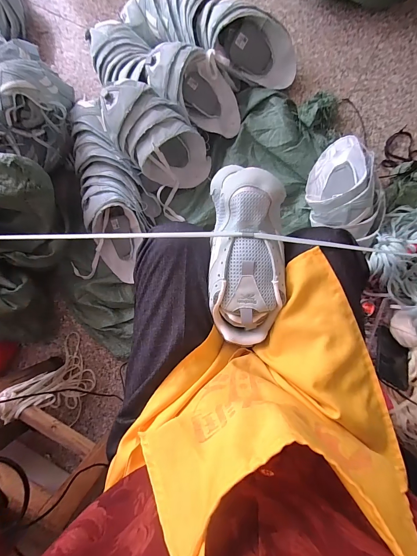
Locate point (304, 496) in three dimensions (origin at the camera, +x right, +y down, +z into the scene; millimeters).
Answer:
(76, 173, 219)

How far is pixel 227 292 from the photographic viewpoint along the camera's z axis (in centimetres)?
37.3

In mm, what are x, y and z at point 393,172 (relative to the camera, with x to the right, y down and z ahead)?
(505, -285, 761)

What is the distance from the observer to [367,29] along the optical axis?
80.9cm

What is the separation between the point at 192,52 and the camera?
0.681 metres

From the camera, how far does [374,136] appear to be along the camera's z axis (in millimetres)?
783

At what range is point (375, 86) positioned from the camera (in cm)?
79.5

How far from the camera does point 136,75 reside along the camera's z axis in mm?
705

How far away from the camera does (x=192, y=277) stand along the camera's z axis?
39.7 cm

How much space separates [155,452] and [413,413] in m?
0.626

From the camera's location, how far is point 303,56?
0.820 meters

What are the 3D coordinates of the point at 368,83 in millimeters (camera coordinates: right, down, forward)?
(456, -553, 797)

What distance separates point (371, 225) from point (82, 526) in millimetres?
730

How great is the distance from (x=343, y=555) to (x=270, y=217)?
34.0 centimetres

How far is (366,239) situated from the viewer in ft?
2.138

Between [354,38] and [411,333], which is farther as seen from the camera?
[354,38]

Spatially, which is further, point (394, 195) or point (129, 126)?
point (394, 195)

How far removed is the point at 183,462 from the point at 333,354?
22.1 centimetres

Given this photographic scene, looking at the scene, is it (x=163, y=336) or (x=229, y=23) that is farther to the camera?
(x=229, y=23)

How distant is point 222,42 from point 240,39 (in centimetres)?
4.7

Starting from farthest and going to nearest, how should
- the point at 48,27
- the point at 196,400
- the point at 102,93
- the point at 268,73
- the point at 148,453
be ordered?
the point at 48,27 > the point at 268,73 > the point at 102,93 > the point at 196,400 > the point at 148,453

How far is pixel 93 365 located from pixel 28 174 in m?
0.548

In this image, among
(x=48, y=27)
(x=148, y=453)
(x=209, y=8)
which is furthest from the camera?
(x=48, y=27)
